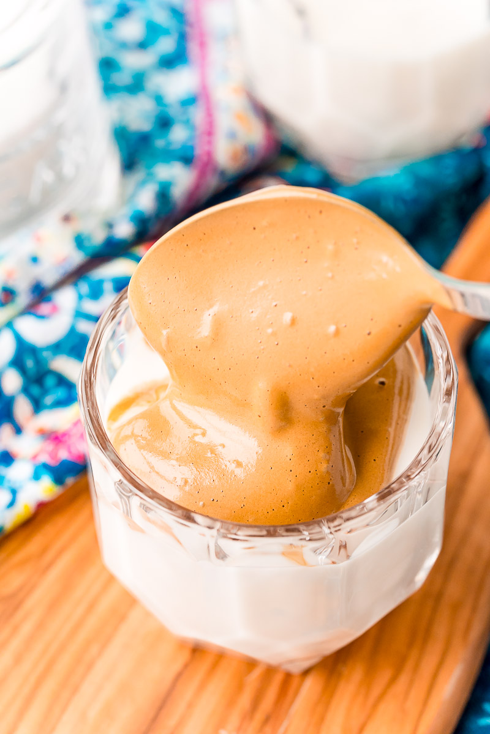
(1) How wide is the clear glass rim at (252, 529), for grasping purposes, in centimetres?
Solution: 7.5
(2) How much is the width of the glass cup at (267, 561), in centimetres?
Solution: 8.4
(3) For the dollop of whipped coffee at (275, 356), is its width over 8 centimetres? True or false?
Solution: False.
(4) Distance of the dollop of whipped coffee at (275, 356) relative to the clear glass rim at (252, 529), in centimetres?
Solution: 3.6
